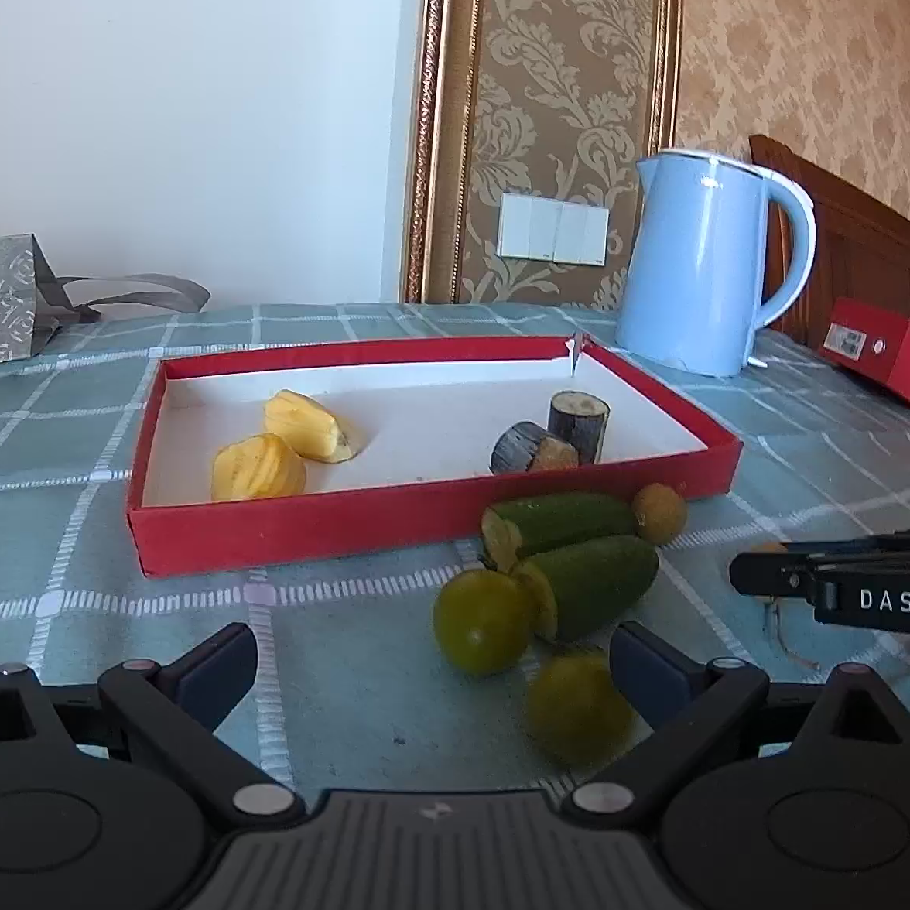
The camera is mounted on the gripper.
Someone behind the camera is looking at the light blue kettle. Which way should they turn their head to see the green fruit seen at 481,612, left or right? Left
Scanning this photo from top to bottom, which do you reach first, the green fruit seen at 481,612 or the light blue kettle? The light blue kettle
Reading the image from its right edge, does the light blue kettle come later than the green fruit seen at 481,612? No
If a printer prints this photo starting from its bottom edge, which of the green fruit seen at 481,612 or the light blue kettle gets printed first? The green fruit
